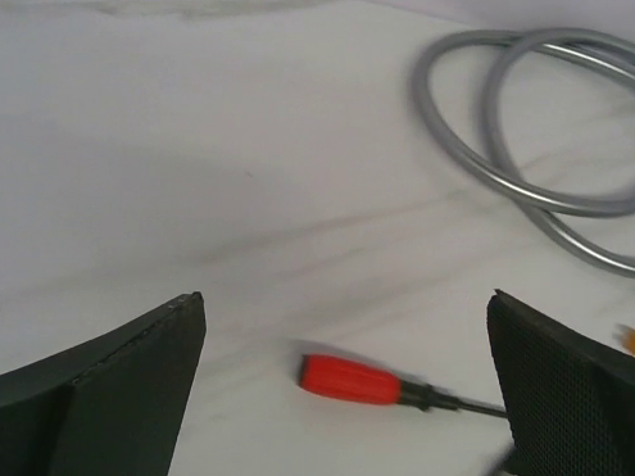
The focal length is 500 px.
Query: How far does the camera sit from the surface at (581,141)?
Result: 435 mm.
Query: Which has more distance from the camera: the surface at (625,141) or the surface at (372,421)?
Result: The surface at (625,141).
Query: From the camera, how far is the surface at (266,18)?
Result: 436 mm.
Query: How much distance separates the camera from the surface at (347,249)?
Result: 340 mm.
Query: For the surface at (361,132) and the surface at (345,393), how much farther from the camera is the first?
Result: 115 mm.
